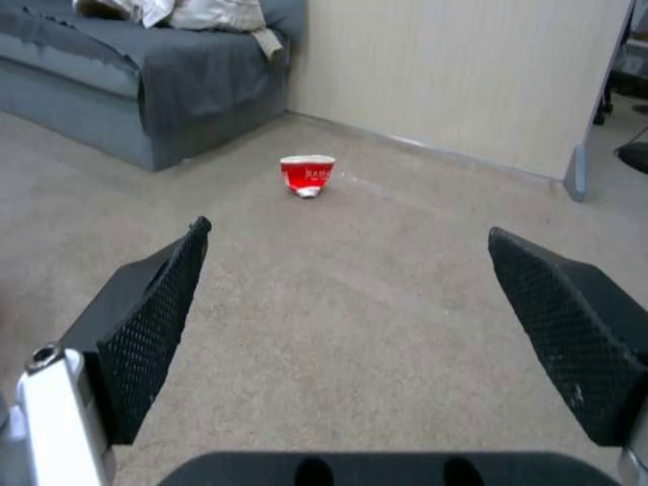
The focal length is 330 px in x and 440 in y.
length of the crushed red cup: 13.6 cm
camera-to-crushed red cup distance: 95.6 cm
